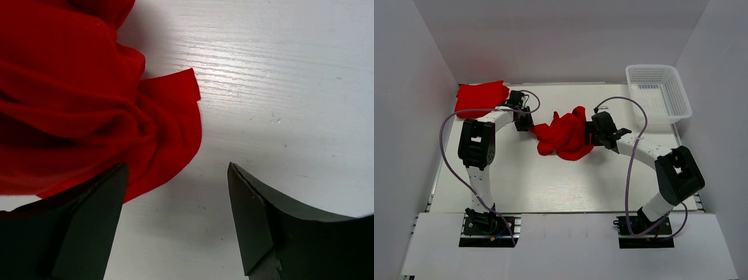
Estimate the camera's range to the shirt at (76,99). (in cm) A rough figure will do. Answer in a sentence.
Answer: The camera is 9 cm from the shirt at (76,99).
distance camera the spot at pixel (264,125)
(in cm) A rough figure will do. Tell me briefly.
Answer: Close to 19 cm.
How far apart are the spot at pixel (264,125) and the spot at pixel (154,76) in real space, point to point? (in cm) A rough figure will do. Answer in a sentence.
Answer: It comes to 10 cm.
